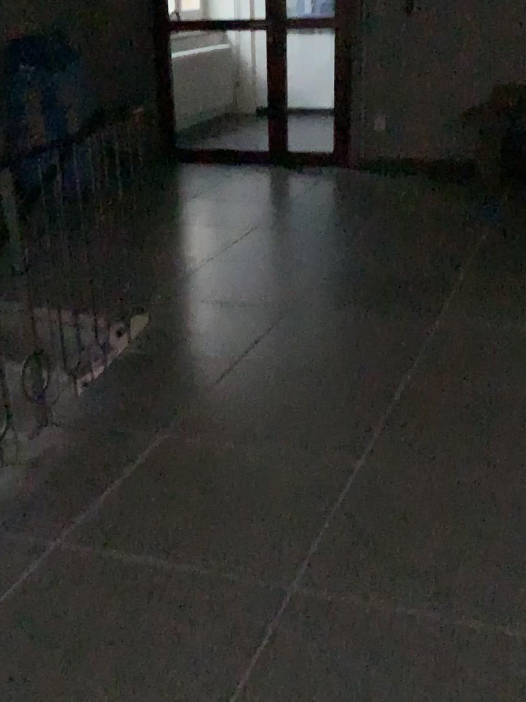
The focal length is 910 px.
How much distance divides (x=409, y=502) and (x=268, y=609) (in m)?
0.64

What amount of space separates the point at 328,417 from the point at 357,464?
34 cm

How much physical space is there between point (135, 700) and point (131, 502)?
814 millimetres

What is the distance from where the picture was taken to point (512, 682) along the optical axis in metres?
1.93

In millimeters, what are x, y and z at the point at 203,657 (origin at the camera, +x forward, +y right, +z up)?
(2038, -133, -691)

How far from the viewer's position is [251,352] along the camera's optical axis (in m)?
3.71

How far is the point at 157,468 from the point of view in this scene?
2.85m

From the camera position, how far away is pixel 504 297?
14.0 ft

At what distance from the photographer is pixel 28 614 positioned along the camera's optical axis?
2208 mm

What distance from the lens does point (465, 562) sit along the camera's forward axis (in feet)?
7.69

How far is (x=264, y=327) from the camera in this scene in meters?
3.98

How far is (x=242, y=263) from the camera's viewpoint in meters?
4.90

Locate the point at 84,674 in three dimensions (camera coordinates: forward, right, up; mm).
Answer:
(1999, -397, -717)

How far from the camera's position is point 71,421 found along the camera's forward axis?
126 inches

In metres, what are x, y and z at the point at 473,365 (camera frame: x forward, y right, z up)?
(3.54, 0.82, -0.06)
